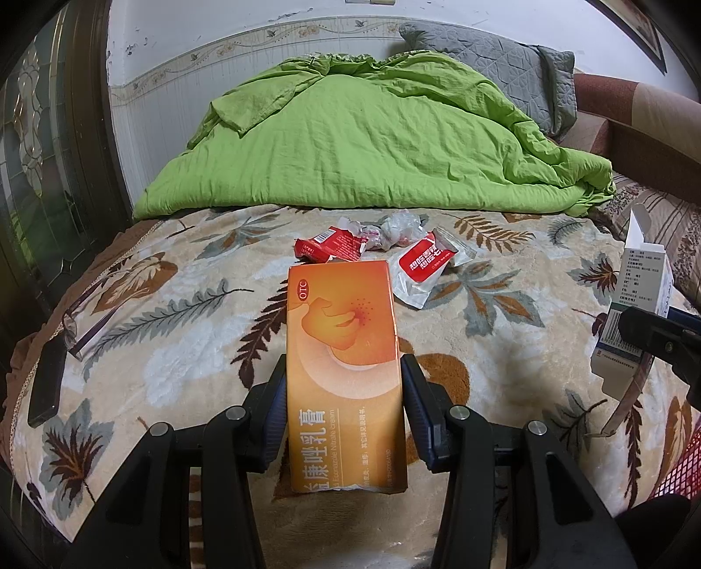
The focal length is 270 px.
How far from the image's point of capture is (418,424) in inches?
3.18

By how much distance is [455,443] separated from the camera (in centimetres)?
6.7

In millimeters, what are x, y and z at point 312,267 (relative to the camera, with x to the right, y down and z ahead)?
(-16, -11, 118)

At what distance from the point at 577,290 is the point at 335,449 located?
14.62 inches

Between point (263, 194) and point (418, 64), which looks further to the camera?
point (418, 64)

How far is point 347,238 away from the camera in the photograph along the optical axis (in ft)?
1.190

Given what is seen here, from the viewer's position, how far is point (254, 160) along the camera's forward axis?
0.492 meters

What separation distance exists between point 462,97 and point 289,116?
0.465 metres

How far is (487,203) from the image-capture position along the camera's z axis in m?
0.474

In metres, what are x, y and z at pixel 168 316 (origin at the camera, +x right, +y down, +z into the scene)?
(-0.211, 0.029, 0.264)

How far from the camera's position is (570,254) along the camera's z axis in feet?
1.135

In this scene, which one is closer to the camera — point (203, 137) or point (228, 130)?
point (228, 130)

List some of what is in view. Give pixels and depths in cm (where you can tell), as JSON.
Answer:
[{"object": "black phone", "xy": [46, 385]}, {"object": "green quilt", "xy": [373, 145], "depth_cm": 52.5}, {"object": "red wrapper", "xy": [329, 247]}, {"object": "orange medicine box", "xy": [344, 333], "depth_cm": 10.7}, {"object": "grey pillow", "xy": [504, 66]}]

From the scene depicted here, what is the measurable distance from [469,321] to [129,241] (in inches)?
26.12

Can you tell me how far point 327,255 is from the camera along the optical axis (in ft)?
1.047

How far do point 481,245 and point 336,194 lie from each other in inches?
11.05

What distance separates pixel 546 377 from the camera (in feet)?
0.587

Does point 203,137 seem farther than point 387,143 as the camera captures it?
Yes
